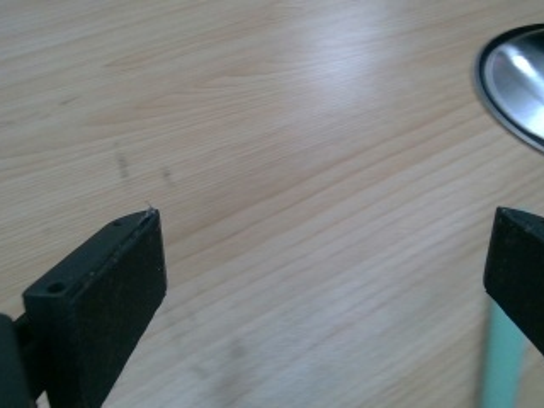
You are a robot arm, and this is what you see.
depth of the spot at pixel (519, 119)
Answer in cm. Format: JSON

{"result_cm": 20.4}

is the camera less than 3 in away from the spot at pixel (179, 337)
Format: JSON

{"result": false}

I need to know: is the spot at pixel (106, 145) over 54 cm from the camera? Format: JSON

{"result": false}

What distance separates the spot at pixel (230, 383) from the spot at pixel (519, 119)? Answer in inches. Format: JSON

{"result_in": 8.1}

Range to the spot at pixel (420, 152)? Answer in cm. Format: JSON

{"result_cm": 20.0}

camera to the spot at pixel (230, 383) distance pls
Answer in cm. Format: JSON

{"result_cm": 14.2}

